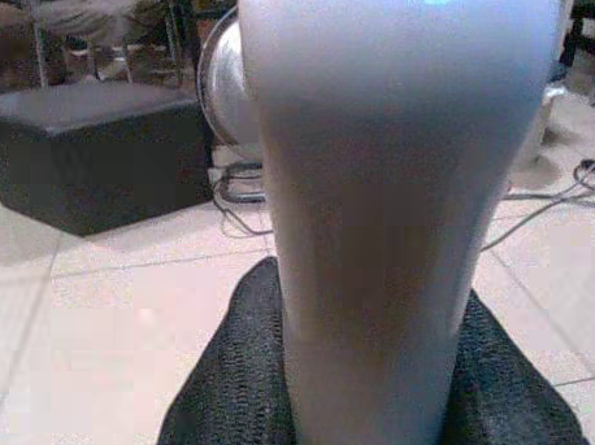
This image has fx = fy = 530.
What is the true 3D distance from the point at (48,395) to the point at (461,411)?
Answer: about 967 millimetres
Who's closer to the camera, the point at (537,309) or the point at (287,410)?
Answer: the point at (287,410)
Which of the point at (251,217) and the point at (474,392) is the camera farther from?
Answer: the point at (251,217)
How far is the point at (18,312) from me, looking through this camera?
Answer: about 1065 millimetres
